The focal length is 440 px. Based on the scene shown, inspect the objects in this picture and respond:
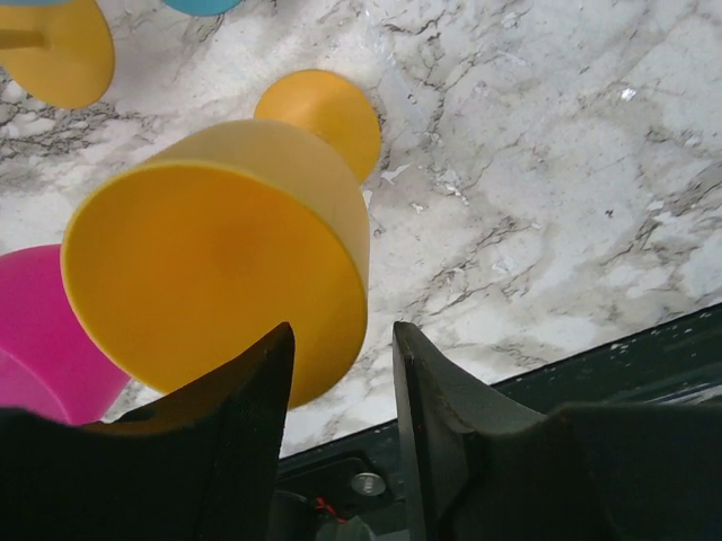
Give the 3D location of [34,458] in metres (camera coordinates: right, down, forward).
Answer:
(-0.026, 0.014, 0.034)

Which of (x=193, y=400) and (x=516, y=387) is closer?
(x=193, y=400)

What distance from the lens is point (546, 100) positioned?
23.6 cm

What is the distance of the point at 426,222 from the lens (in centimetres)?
27.6

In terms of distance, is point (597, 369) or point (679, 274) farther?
point (597, 369)

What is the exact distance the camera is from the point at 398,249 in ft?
0.941

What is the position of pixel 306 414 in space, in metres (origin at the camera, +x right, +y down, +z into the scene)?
(-0.049, 0.114, 0.367)

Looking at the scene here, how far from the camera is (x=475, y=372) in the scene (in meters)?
0.327

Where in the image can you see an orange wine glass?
(214,281)

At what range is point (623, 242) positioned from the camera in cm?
26.8

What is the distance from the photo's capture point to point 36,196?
11.76 inches

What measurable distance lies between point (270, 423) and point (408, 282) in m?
0.203

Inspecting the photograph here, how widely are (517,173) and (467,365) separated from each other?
14.4 cm

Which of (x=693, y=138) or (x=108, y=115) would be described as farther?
(x=108, y=115)

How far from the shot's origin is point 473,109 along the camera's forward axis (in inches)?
9.53

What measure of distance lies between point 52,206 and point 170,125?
4.45 inches

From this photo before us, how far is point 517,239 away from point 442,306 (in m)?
0.066

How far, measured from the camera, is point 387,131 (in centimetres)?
25.3
